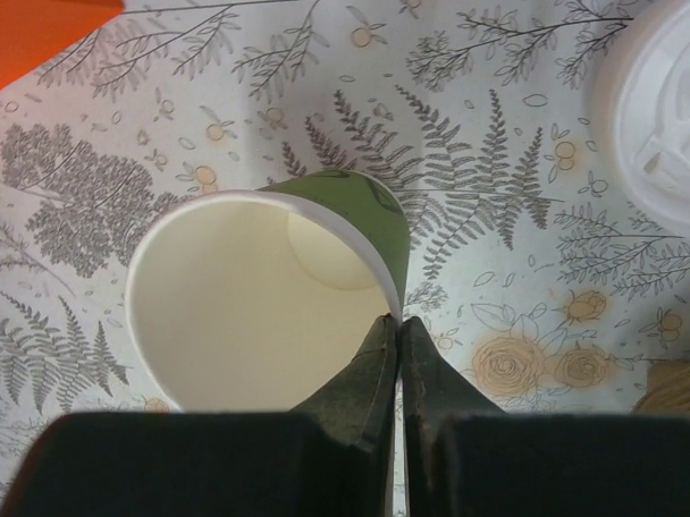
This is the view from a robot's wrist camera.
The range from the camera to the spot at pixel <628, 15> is 19.1 centimeters.
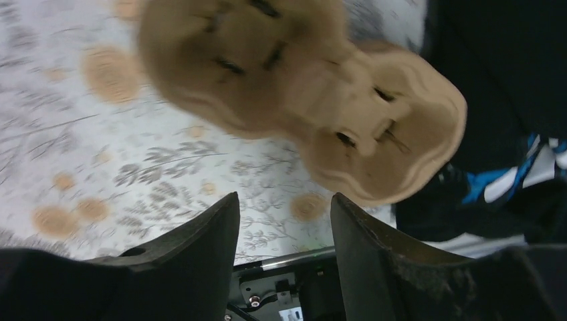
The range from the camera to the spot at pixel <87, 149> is 25.9 centimeters.
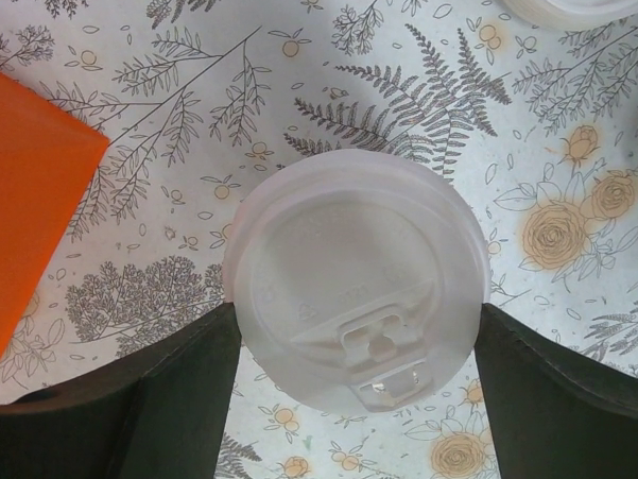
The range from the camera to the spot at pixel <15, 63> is 26.1 centimeters.
